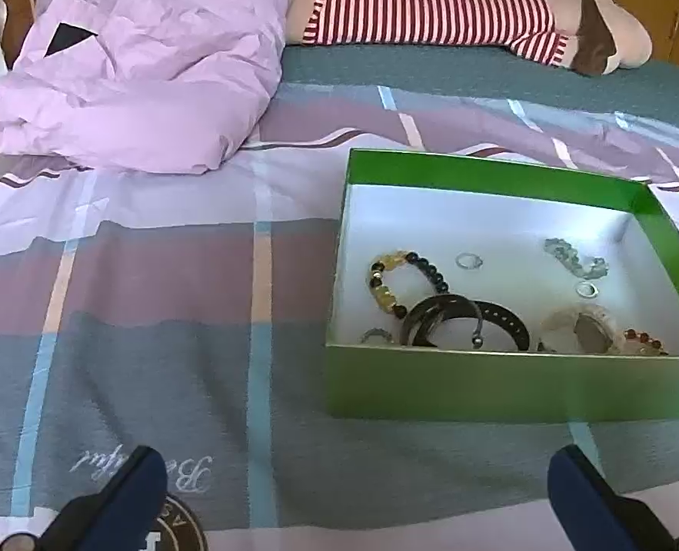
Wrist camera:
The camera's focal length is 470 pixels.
[request] What's the distance to the spot at pixel (617,252) from the camera position in centimetres?
[reply] 39.5cm.
[request] Please tell me the depth of the spot at pixel (454,538) as seen from the camera. (Unit: centimetres)
[reply] 22.2cm.
[request] Which is the far one, the striped plush toy at (433,12) or the pink quilt at (156,58)?
[reply] The striped plush toy.
[request] Farther one, the spot at pixel (331,186) or the spot at pixel (421,414)?
[reply] The spot at pixel (331,186).
[request] Estimate, in the real 3D scene, the distance from the spot at pixel (535,522) to the pink quilt at (156,58). (Unit: centimetres)
[reply] 58.2cm.
